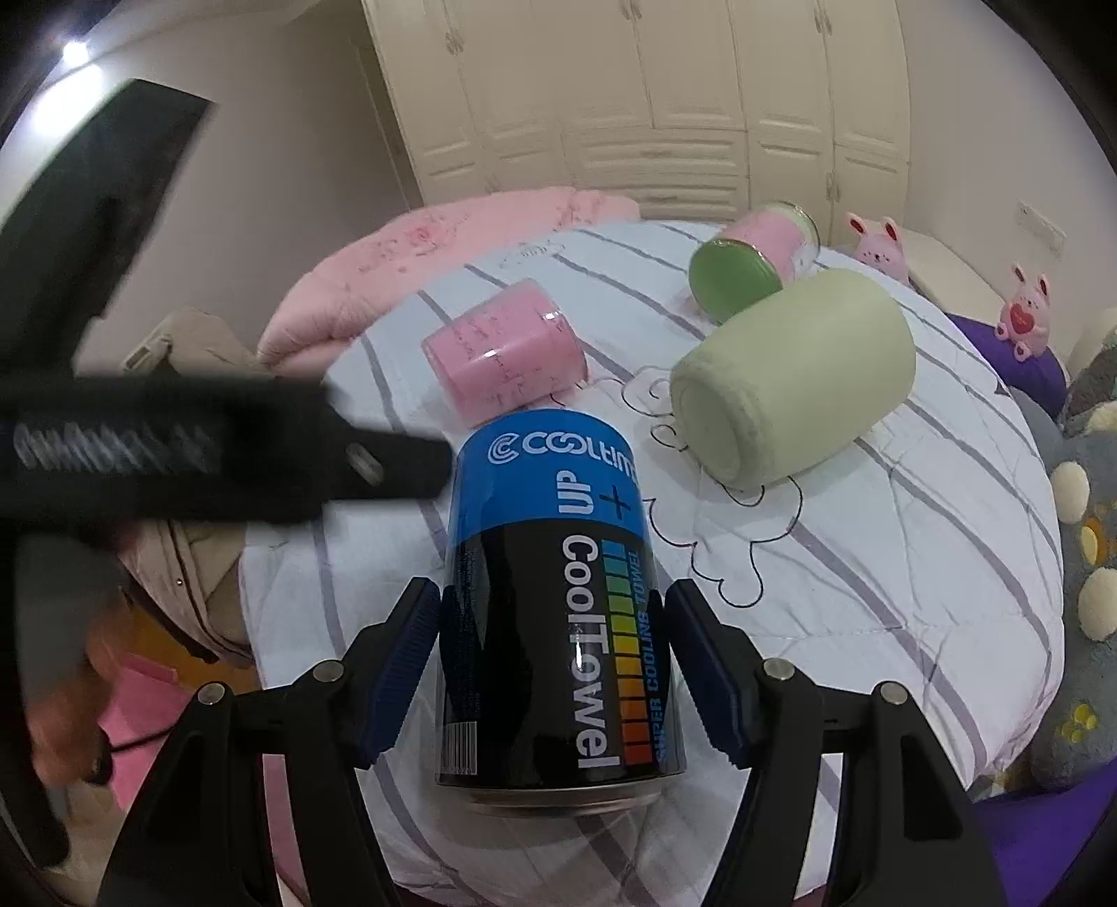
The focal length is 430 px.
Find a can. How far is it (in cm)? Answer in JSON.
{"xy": [560, 713], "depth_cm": 8.0}
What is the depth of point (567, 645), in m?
0.088
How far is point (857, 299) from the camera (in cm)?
13.5
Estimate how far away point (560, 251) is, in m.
0.382
